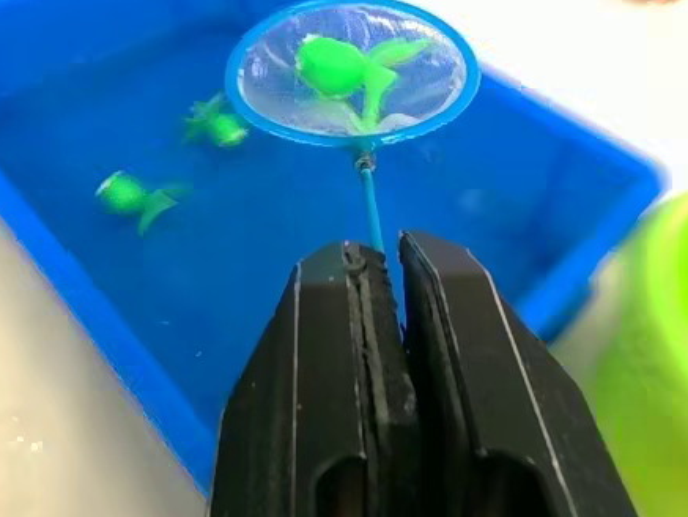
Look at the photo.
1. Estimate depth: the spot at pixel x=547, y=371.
6.4 centimetres
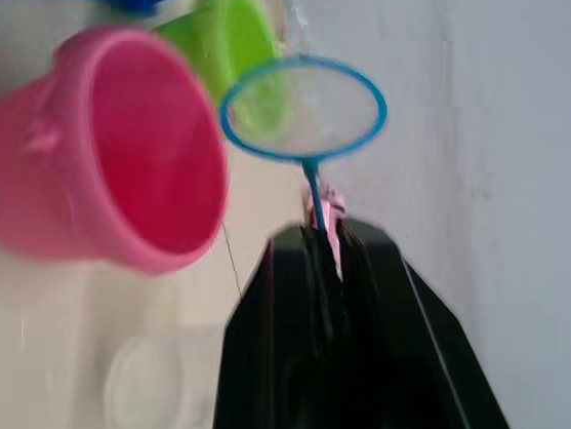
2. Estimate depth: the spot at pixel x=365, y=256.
6.9 centimetres
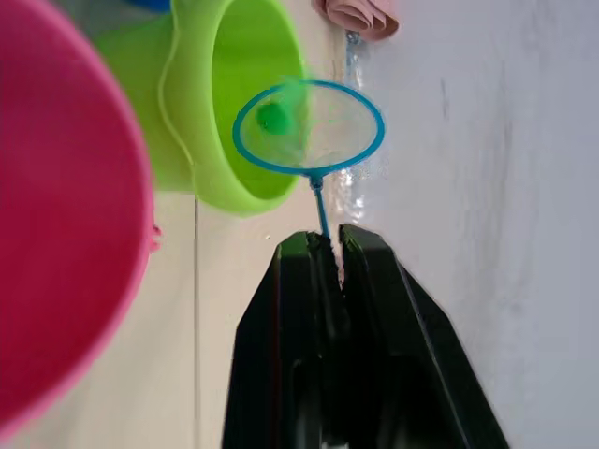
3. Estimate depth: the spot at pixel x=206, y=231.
28.5 centimetres
